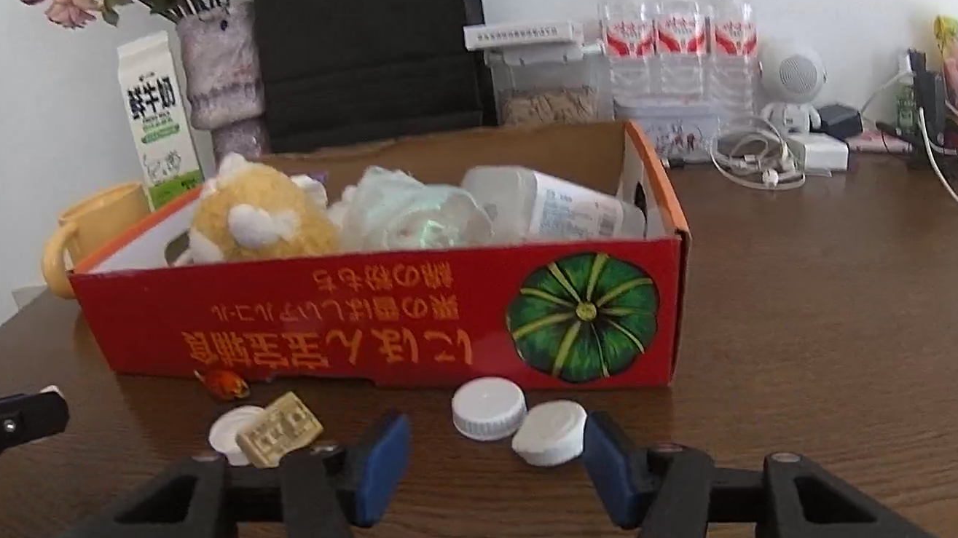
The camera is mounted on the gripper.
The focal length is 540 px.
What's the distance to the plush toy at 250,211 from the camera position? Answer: approx. 0.212 m
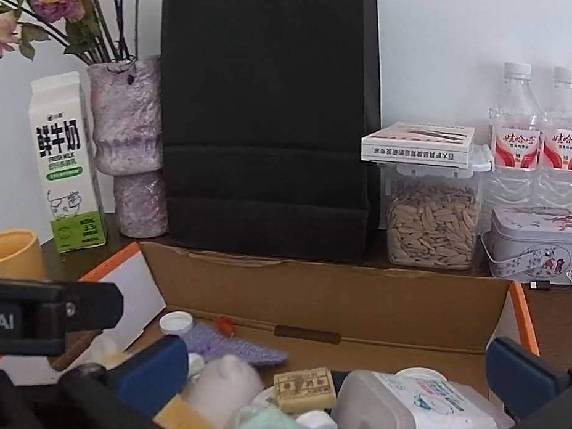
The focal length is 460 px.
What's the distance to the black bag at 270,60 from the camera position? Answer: approx. 0.462 m
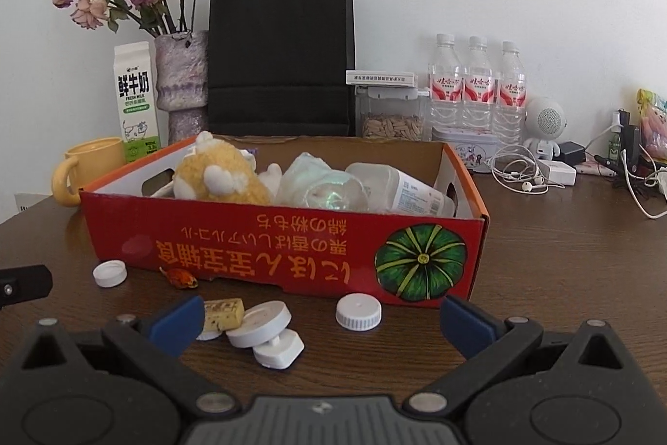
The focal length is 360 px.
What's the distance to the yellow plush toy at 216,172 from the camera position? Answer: approx. 0.234 m
